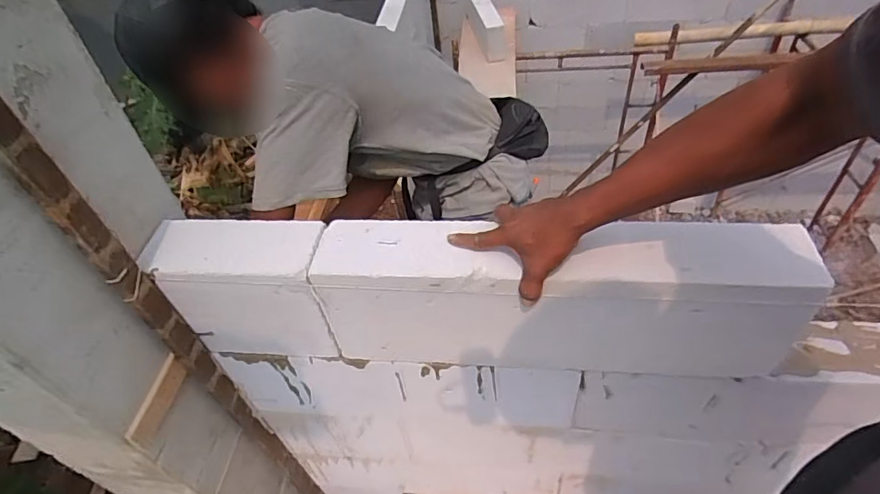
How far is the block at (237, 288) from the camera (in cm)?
74.7
